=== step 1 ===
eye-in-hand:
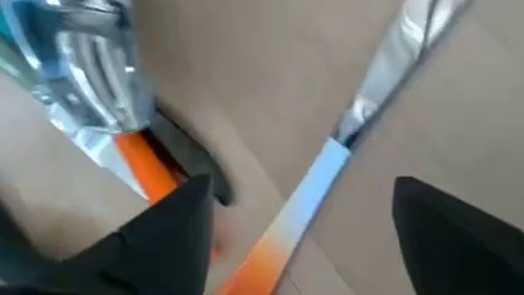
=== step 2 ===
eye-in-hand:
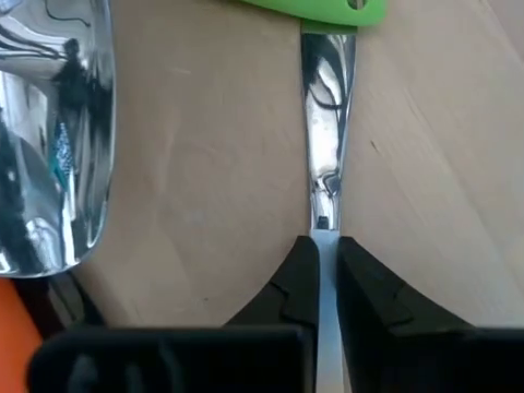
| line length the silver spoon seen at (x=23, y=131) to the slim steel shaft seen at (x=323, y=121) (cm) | 7 |
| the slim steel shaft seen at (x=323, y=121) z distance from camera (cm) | 9 |
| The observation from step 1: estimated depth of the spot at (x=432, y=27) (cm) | 14 |
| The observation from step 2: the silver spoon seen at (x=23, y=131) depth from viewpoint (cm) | 8 |
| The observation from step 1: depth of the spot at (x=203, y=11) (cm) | 19 |
